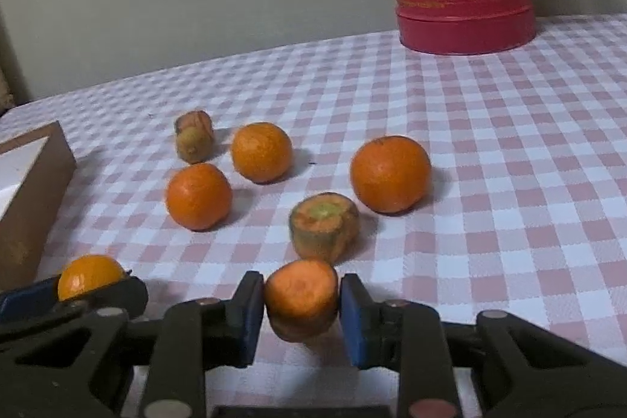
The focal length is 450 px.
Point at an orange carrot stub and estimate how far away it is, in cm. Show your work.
Location: (302, 299)
Endpoints: (301, 260), (301, 342)
Size in pixels = 342 - 260 = 82 px
Actual size: about 2.5 cm
Distance = focal length * actual size / size in pixels = 450 * 2.5 / 82 = 13.7 cm
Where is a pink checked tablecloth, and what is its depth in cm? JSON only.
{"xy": [585, 189], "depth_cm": 20.1}
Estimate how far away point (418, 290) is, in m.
0.177
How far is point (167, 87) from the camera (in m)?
0.515
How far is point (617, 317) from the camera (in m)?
0.135
